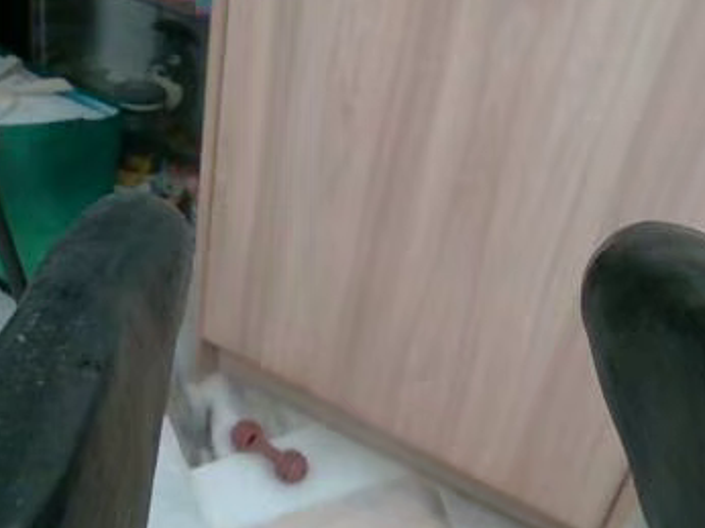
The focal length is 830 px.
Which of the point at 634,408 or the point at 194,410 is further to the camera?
the point at 194,410

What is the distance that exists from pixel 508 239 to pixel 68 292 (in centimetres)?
76.6

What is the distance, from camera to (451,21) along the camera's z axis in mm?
746

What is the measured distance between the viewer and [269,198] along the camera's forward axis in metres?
0.94

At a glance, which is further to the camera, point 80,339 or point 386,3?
point 386,3

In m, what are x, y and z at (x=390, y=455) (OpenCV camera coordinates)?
(0.047, 0.249, 1.095)

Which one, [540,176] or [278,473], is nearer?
[540,176]

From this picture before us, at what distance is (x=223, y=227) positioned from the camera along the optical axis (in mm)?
994

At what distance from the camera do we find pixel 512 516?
1.04 meters

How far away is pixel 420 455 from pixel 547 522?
0.16 meters

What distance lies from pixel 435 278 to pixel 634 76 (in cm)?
29.7

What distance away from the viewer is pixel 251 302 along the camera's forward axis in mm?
1027

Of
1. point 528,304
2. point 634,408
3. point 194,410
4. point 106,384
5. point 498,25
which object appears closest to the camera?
point 106,384

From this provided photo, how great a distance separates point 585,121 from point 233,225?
442 mm

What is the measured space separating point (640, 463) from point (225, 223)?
919 millimetres

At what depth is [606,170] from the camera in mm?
739

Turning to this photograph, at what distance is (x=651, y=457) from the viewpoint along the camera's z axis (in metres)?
0.09

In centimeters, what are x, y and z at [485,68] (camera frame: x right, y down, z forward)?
(12.1, -18.0, 75.0)

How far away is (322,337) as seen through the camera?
993mm

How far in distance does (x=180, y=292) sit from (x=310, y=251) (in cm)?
84.8

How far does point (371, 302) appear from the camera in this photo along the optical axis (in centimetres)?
93.5

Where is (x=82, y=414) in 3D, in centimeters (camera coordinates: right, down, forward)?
(-2.0, 1.1, 6.1)

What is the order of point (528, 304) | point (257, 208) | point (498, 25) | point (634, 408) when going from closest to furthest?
1. point (634, 408)
2. point (498, 25)
3. point (528, 304)
4. point (257, 208)
